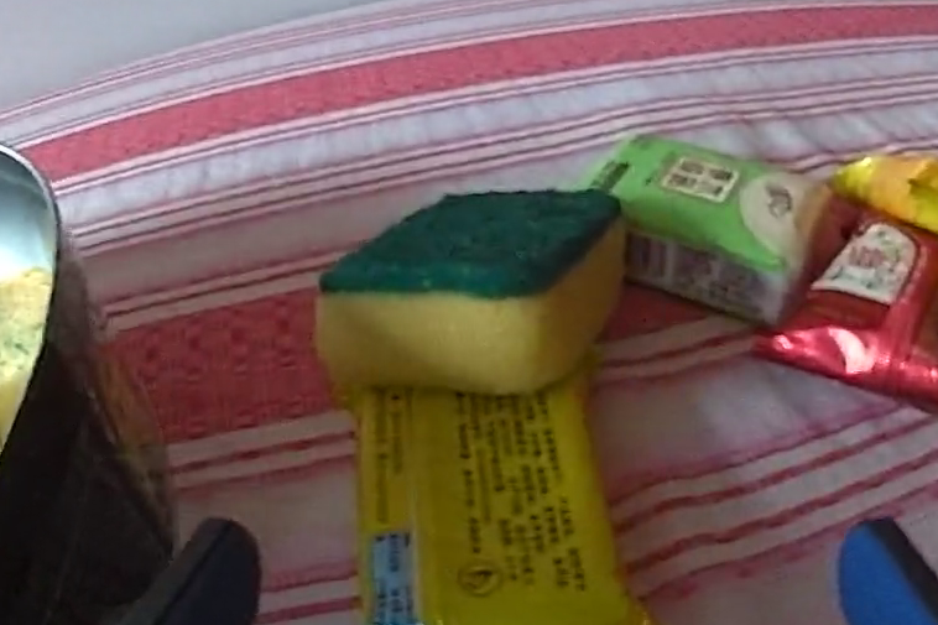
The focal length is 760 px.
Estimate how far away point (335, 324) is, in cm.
15.6
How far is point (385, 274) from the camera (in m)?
0.149
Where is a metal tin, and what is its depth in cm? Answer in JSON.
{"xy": [73, 338], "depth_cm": 10.9}
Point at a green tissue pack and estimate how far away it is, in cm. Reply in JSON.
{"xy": [715, 225], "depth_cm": 19.3}
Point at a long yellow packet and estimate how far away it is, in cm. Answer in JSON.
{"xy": [491, 537], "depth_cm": 13.3}
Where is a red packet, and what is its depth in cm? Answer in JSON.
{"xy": [877, 314], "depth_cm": 17.1}
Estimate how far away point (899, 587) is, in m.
0.088
